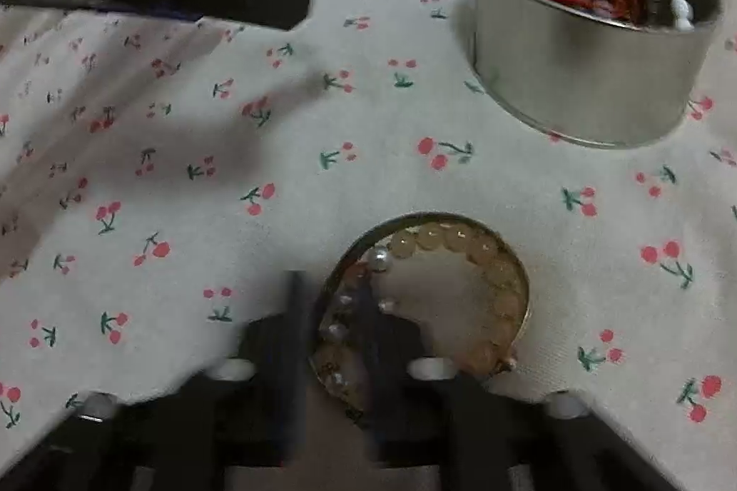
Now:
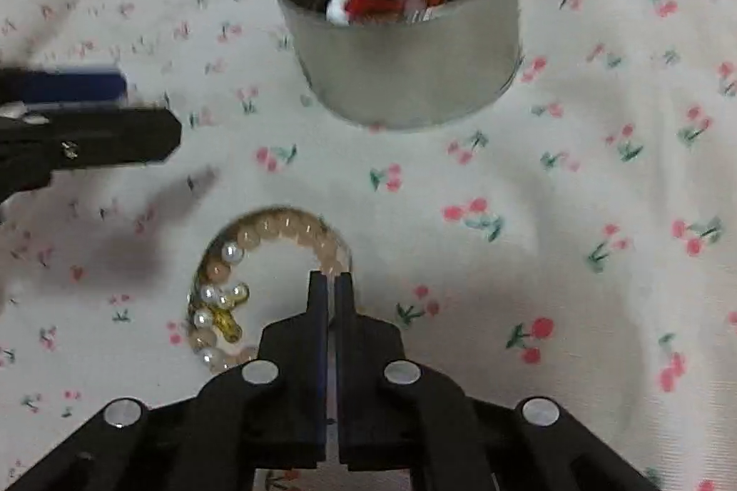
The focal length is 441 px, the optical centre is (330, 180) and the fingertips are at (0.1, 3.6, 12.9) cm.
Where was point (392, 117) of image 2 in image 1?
[571, 127]
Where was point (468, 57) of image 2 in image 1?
[663, 81]
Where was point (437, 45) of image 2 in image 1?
[636, 60]
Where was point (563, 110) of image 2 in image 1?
out of view
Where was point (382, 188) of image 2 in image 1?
[576, 211]
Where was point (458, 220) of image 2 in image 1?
[654, 262]
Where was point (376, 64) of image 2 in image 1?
[567, 63]
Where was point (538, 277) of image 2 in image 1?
[717, 334]
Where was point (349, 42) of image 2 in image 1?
[548, 30]
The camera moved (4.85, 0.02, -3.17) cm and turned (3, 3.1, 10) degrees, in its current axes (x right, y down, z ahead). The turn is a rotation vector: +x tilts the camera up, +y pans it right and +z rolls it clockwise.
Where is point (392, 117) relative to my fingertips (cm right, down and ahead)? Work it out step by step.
Match in image 1: (571, 127)
Lens distortion: too large to triangulate
Depth by eye ≈ 15.5 cm
Right of the camera = (x - centre x) × depth / focal length = (392 - 330) × 15.5 / 441 = 2.2 cm
Down from the camera = (y - centre y) × depth / focal length = (117 - 180) × 15.5 / 441 = -2.2 cm
Offset = (right, down, depth) - fingertips = (2.2, -2.2, 15.5) - (0.1, 3.6, 12.9) = (2.1, -5.8, 2.6) cm
Would the fingertips close on that exact spot? no
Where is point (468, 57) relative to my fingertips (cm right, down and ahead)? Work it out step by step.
Match in image 1: (663, 81)
Lens distortion: too large to triangulate
Depth by eye ≈ 13.1 cm
Right of the camera ≈ 4.4 cm
Down from the camera ≈ -3.9 cm
Offset = (right, down, depth) - fingertips = (4.4, -3.9, 13.1) - (0.1, 3.6, 12.9) = (4.3, -7.5, 0.2) cm
Would the fingertips close on that exact spot? no
